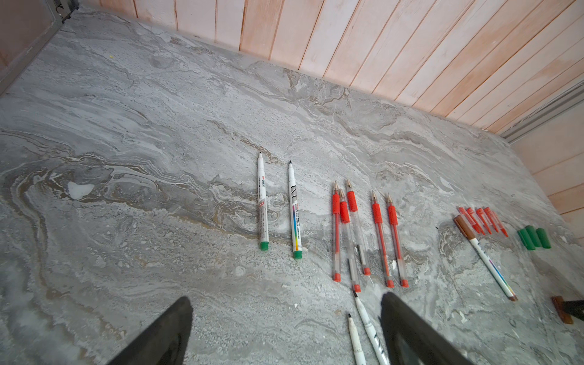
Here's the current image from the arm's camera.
Q: What's the depth to the spot at pixel [265, 19] (centimeters)? Roughly is fine.
A: 40
Q: From the camera, how far is the spot at pixel [457, 183] (centimeters)? Roughly is fine.
A: 44
Q: The spot at pixel [349, 273] is how far from the camera (centimeters)? Roughly is fine.
A: 26
Q: At what distance from the camera does the spot at pixel [417, 117] appear (centimeters)? Roughly is fine.
A: 53
Q: How far does the camera sit from the spot at pixel [461, 221] (centimeters)? Roughly is fine.
A: 37
Q: Who's farther from the camera here, the spot at pixel [202, 135] or the spot at pixel [384, 212]?
A: spot at pixel [384, 212]
Q: Give an estimate of the distance between the spot at pixel [202, 135] and the spot at pixel [384, 212]. In centimeters, please. Roughly is fine.
A: 30
